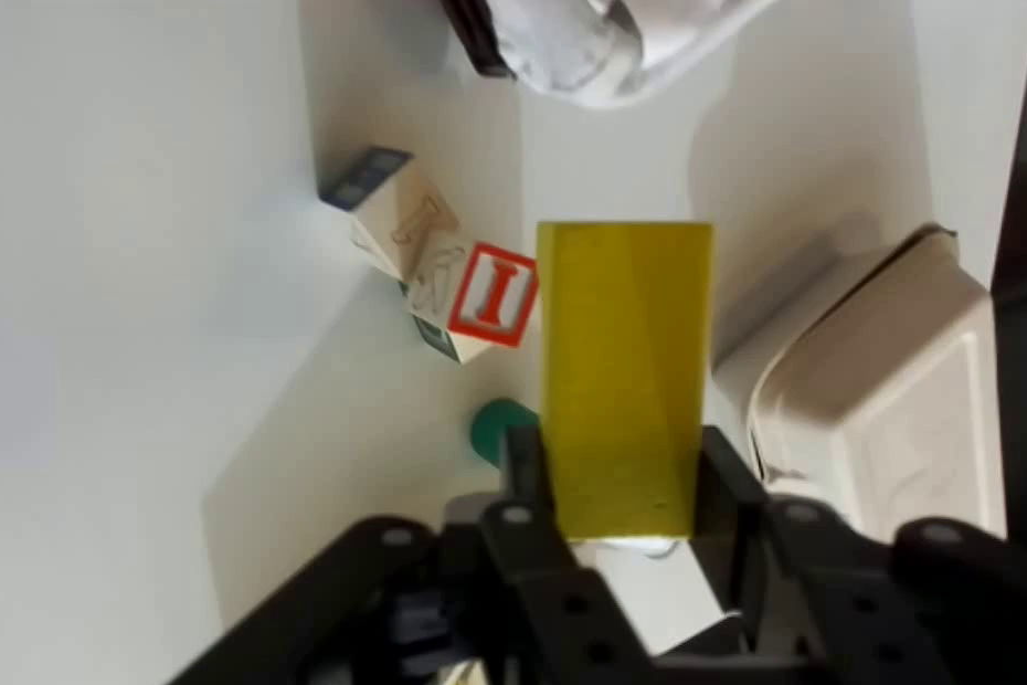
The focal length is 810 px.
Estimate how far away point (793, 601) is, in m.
0.104
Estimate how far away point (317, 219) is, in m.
0.288
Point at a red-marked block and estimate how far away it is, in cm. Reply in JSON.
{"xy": [472, 288], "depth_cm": 25.5}
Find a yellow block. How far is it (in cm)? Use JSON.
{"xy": [626, 341], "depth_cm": 14.5}
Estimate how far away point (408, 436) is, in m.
0.337
